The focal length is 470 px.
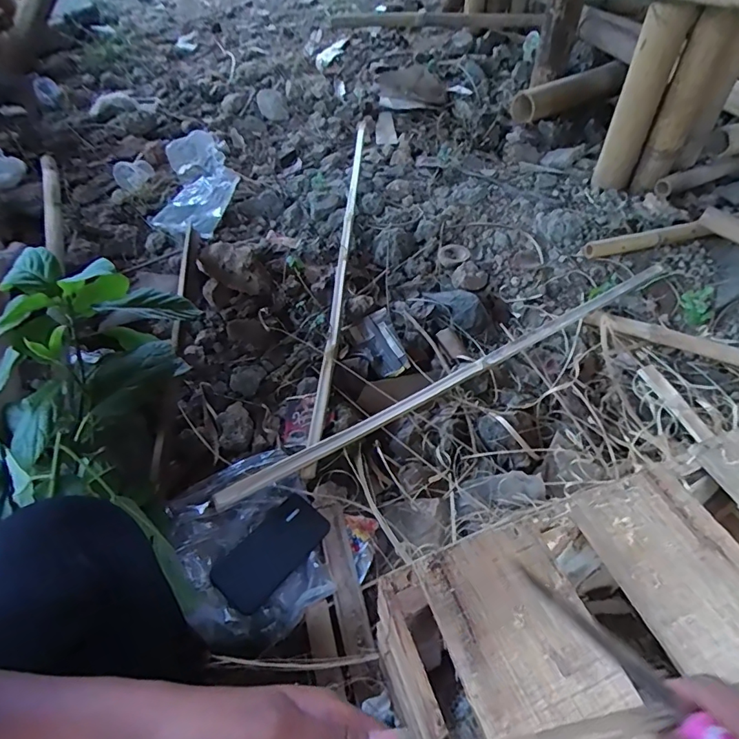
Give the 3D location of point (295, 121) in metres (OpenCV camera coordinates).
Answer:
(-0.218, -0.732, 1.388)

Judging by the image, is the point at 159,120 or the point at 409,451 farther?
the point at 159,120

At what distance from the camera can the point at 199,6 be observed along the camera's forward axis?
2068 mm

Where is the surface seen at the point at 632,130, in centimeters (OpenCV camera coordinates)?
(58.7, -53.4, 105.3)

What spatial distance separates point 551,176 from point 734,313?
1.751 feet

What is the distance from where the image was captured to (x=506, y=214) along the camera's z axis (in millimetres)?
1104

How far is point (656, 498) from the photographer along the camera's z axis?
0.344 metres

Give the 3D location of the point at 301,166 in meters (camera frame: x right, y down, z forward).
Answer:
(-0.175, -0.522, 1.209)

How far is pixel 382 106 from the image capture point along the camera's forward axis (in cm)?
137.8

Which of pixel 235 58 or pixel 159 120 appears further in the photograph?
pixel 235 58

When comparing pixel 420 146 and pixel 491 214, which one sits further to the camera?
pixel 420 146

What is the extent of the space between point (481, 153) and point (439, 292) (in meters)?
0.525

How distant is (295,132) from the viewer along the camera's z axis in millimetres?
1349

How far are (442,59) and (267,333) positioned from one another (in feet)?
4.298

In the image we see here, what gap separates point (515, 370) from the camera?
2.841 ft

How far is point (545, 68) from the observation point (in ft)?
4.581

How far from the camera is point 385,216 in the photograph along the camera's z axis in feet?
3.540

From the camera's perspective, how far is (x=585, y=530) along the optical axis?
1.085 feet

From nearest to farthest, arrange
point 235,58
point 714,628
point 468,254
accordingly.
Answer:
point 714,628, point 468,254, point 235,58

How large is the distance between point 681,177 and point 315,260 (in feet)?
2.927

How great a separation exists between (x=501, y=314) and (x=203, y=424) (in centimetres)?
60.4

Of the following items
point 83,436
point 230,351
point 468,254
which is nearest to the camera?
point 83,436

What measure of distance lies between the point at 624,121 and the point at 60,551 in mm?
1263
